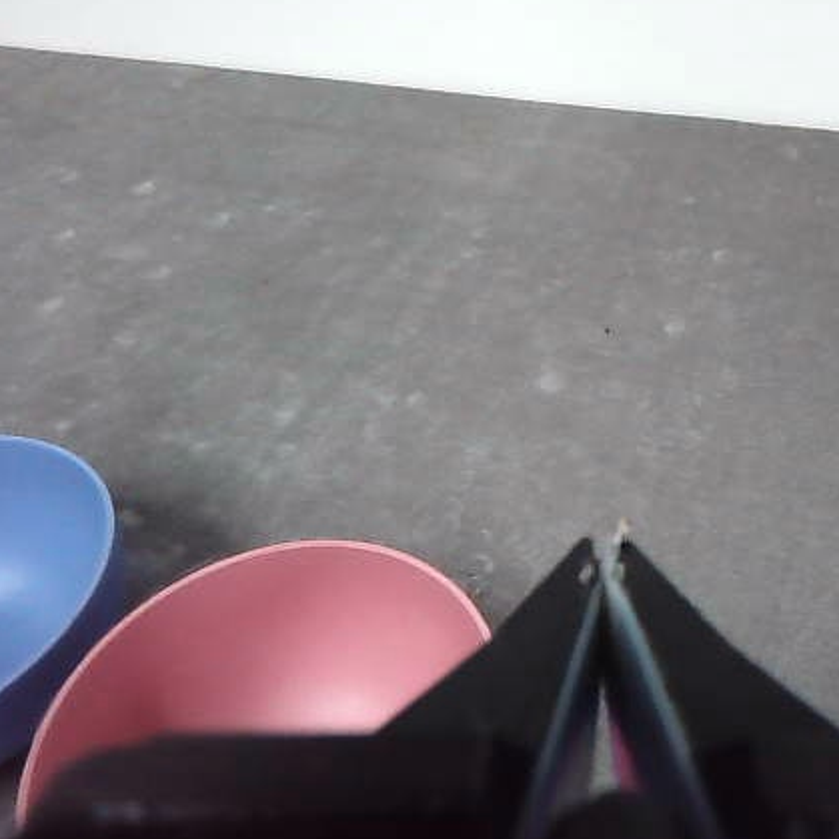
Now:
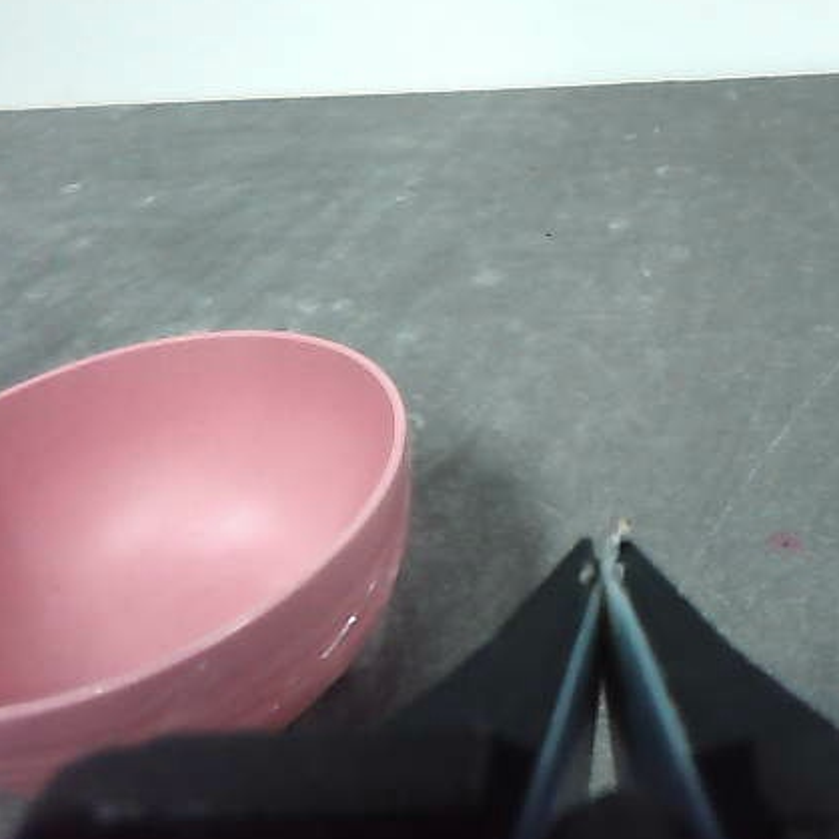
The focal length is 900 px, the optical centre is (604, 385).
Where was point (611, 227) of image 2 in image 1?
[667, 330]
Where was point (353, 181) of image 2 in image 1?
[421, 222]
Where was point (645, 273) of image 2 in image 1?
[697, 400]
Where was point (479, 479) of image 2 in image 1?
hidden
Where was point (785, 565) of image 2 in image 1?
hidden
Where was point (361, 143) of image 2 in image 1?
[427, 166]
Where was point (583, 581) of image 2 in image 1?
on the gripper
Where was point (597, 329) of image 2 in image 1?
[650, 468]
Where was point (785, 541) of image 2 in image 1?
hidden
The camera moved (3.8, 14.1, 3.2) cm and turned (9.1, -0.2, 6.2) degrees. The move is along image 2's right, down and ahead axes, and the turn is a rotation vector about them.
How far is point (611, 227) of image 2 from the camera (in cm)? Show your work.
In image 1: (667, 330)
Lens distortion: small
Without the rotation = (667, 330) rotated by (-9.1, 0.2, -6.2) degrees = (672, 466)
Parallax in y = 466 - 227 = 239 px
Pixels from centre = 466 - 385 = 81 px
Depth = (focal length * move down - pixels from centre * move ahead) / parallax = (900 * 14.1 - 81 * 3.2) / 239 = (12690 - 259.2) / 239 = 12430.8 / 239 = 52.0 cm
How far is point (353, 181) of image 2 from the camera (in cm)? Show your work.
In image 1: (421, 222)
Lens distortion: small
Without the rotation = (421, 222) rotated by (-9.1, 0.2, -6.2) degrees = (418, 387)
Parallax in y = 387 - 181 = 206 px
Pixels from centre = 387 - 385 = 2 px
Depth = (focal length * move down - pixels from centre * move ahead) / parallax = (900 * 14.1 - 2 * 3.2) / 206 = (12690 - 6.4) / 206 = 12683.6 / 206 = 61.6 cm
